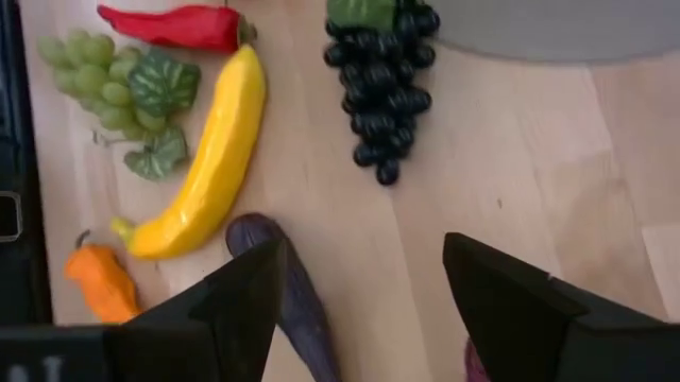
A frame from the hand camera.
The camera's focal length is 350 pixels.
How far across, left or right, is the red chili from the jaws? Reply in plain English.

Roughly 11.3 centimeters to the left.

Follow the gripper's pointing line: does it get within 5 centimeters of the eggplant @ (253, 228)?

No.

In the approach direction, what's the distance between the fingertips and the banana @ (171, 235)? Reply in plain English.

About 12.7 centimeters along the axis.

Give me the depth of the red chili. Reply in plain English.

25.5 centimeters.

on the wrist cam picture how far up or down is the red chili from where the fingers aim
Reply in plain English.

Should be 8.0 centimeters up.

